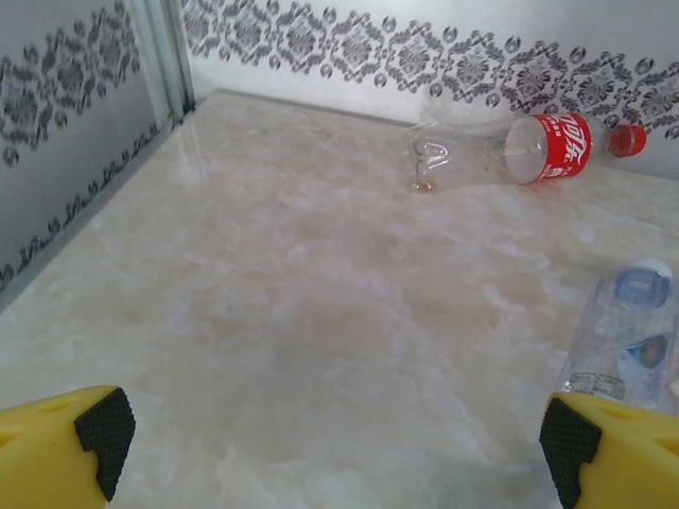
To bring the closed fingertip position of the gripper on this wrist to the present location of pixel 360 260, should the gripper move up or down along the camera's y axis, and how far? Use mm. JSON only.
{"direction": "up", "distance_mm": 32}

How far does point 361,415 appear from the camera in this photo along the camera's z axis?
9.81 inches

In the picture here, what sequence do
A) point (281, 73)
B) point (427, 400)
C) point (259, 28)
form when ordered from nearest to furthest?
point (427, 400) < point (259, 28) < point (281, 73)

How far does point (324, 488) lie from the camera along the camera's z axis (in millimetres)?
221

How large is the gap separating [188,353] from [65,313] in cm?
9.4

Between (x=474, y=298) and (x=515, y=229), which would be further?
(x=515, y=229)

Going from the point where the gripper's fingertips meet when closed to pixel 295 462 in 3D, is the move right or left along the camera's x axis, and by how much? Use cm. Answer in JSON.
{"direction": "left", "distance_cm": 2.1}

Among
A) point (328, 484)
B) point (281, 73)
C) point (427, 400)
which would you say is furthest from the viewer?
point (281, 73)

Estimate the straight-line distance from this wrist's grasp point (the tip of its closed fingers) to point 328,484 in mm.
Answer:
156

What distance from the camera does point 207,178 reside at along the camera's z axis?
15.26 inches

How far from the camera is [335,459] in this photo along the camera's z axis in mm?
231

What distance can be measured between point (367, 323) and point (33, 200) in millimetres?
307

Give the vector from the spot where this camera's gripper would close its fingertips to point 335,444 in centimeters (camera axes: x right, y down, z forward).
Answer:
(0.1, 7.2, 14.3)

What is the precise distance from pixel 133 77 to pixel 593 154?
0.498 metres

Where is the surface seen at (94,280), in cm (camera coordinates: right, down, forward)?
(-17.3, 1.6, 30.3)

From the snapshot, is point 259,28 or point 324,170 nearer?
point 324,170

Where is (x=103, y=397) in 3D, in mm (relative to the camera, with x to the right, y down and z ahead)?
(-46, 28, 84)

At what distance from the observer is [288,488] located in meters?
0.220

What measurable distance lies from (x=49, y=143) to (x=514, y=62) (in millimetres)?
437

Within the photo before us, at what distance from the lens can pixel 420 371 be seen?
0.885ft

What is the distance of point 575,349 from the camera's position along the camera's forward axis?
286mm

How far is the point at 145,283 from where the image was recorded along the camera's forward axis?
0.998ft

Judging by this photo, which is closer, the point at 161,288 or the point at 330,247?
the point at 161,288

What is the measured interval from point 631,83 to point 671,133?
2.85 inches

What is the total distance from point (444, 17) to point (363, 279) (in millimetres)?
268

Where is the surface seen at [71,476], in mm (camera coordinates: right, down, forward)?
(-47, 39, 74)

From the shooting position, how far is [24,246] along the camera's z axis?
35.8 cm
